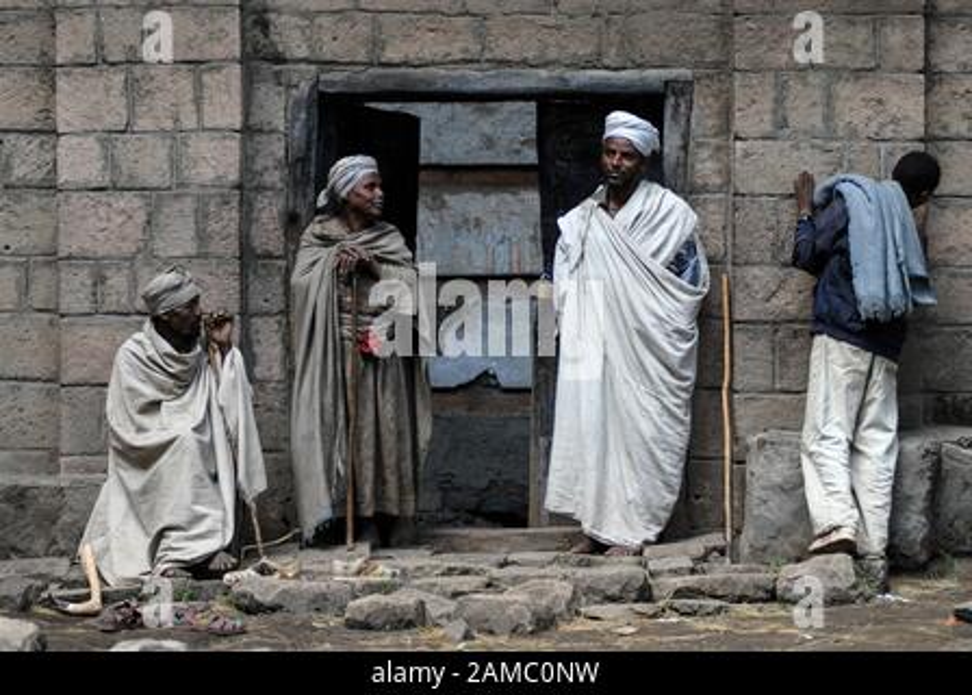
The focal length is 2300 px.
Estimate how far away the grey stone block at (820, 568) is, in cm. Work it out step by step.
Opposite edges: (775, 587), (858, 577)
True size: about 35.7 cm
Size in pixels = sqrt((858 - 775)^2 + (587 - 577)^2) = 84 px
Depth = focal length * true size / size in pixels = 2300 * 35.7 / 84 = 977.5 cm
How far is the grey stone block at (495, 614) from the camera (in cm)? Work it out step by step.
Opposite edges: (455, 613), (535, 616)
True size: about 31.7 cm
Size in pixels = sqrt((535 - 455)^2 + (616 - 613)^2) = 80 px
Depth = focal length * true size / size in pixels = 2300 * 31.7 / 80 = 911.4 cm
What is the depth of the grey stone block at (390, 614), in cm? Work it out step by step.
Opposite edges: (344, 612), (427, 612)
True size: about 33.4 cm
Size in pixels = 427 - 344 = 83 px
Depth = focal length * true size / size in pixels = 2300 * 33.4 / 83 = 925.5 cm
